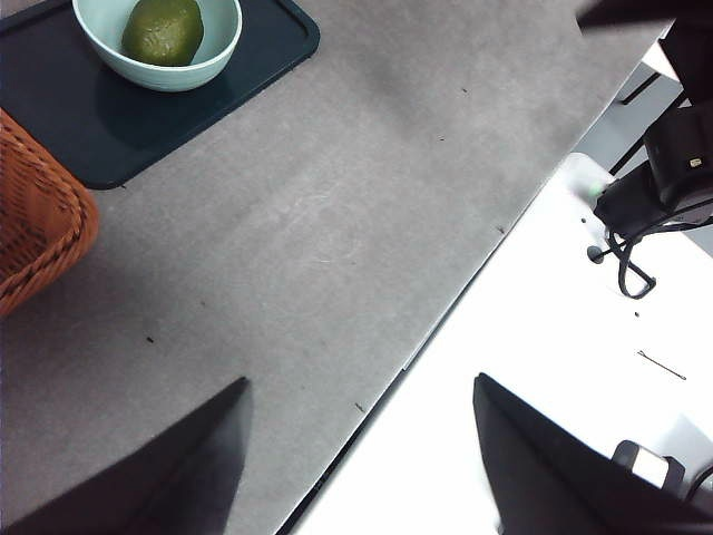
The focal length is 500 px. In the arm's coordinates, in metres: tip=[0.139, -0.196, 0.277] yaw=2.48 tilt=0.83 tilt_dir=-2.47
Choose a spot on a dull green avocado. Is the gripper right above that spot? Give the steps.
Dull green avocado: pixel (164, 32)
Where the gripper would land: (270, 467)
Offset right in the image ≈ -0.113 m
Offset up in the image ≈ 0.313 m
Image right, in the arm's axes = (cos(yaw), sin(yaw)) = (cos(2.48), sin(2.48)) = (-0.789, 0.614)
Image up, in the arm's axes = (-sin(yaw), cos(yaw)) = (-0.614, -0.789)
Move = offset right * image right + offset up * image up = -0.113 * (-0.789, 0.614) + 0.313 * (-0.614, -0.789) = (-0.103, -0.316) m
Goal = tip + move = (0.139, -0.196) + (-0.103, -0.316) = (0.036, -0.512) m
Length of the move = sqrt((-0.103)^2 + (-0.316)^2) = 0.332 m
Lined up (within 0.02 m)? 0.332 >= 0.02, so no
